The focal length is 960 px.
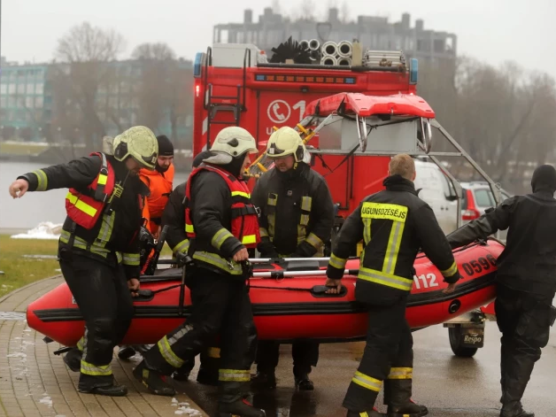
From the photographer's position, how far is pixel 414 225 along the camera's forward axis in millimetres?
5909

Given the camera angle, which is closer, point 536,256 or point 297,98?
point 536,256

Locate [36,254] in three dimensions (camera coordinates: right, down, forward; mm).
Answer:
(-3942, 752, 15656)

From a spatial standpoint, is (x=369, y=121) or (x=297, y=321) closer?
(x=297, y=321)

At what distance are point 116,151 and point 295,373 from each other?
225cm

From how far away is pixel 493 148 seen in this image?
230ft

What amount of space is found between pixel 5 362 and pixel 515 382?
3458 mm

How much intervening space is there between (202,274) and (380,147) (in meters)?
2.58

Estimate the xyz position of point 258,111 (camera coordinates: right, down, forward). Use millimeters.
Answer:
(-213, -1089, 10711)

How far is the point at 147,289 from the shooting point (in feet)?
21.3

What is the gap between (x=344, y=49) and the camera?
11061mm

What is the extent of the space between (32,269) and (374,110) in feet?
21.8

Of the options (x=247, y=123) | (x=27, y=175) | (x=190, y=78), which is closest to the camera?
(x=27, y=175)

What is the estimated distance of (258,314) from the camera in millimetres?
6422

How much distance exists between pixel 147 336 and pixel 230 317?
0.70m

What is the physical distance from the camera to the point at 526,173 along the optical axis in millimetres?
70716

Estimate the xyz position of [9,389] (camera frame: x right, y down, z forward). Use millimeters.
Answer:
(-1650, 1109, 5882)

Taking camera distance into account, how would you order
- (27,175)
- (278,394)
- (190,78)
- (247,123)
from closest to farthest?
(27,175) < (278,394) < (247,123) < (190,78)

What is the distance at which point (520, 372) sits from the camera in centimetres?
631

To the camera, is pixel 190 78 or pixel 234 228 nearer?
pixel 234 228

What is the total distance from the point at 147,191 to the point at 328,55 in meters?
5.23

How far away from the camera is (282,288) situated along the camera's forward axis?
6.51 meters

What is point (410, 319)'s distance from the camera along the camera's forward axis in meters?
6.62
